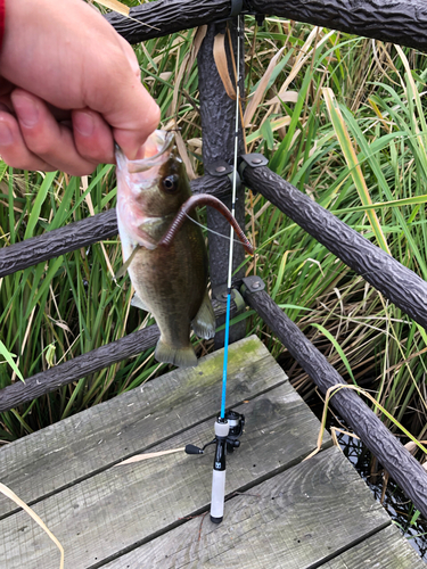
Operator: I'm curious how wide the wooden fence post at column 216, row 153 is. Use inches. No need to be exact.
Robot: I'd put it at 4 inches.
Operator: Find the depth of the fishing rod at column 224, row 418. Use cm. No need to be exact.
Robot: Around 182 centimetres.
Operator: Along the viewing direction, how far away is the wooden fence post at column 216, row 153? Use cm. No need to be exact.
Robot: That's 195 centimetres.
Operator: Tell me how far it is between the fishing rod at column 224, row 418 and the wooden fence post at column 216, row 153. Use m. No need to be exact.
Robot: Best guess: 0.63 metres.
